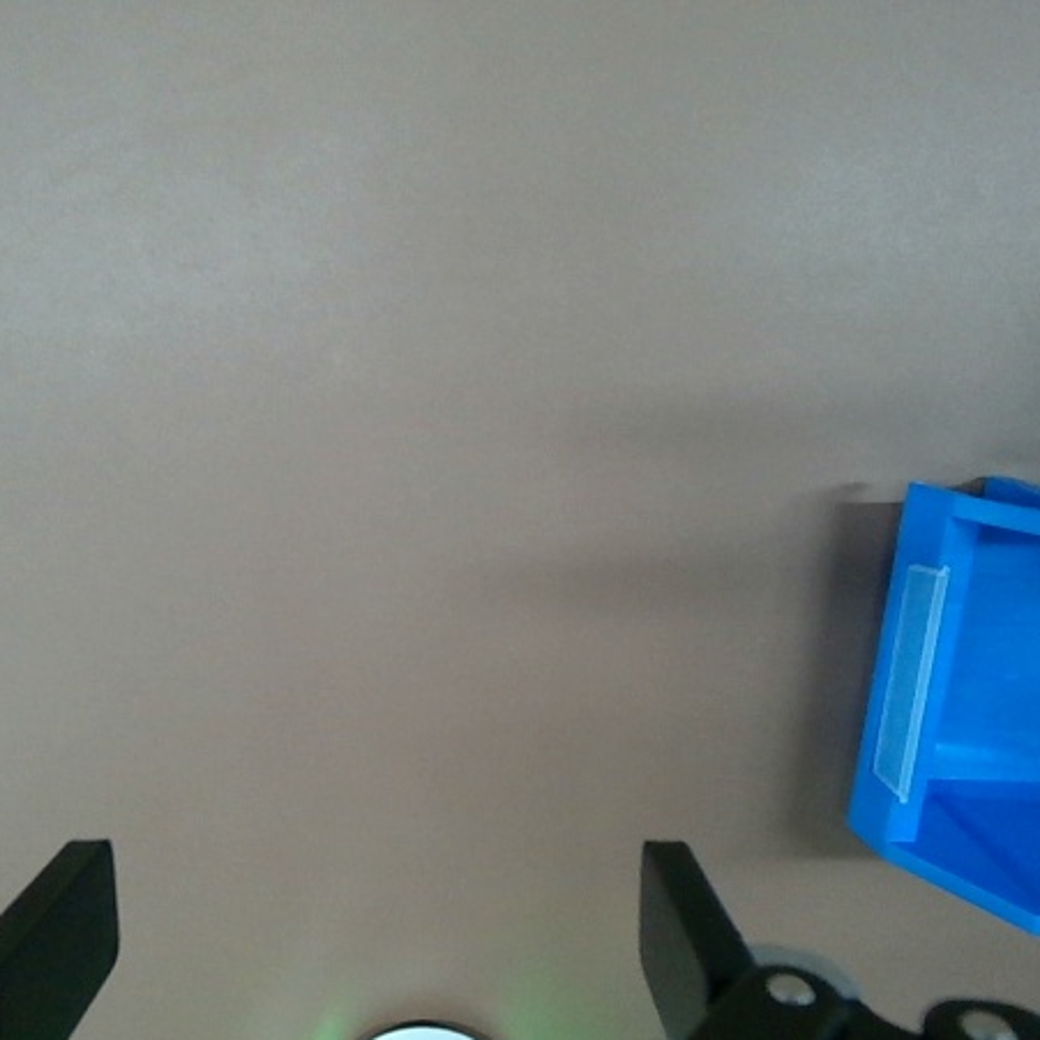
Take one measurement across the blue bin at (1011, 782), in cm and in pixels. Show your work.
Real size ≈ 27.0 cm
Edge pixels: (1007, 480), (1007, 918)
Size in the image = 918 − 480 = 438 px
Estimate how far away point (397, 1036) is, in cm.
70.8
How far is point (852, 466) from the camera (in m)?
0.587
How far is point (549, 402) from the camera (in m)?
0.582
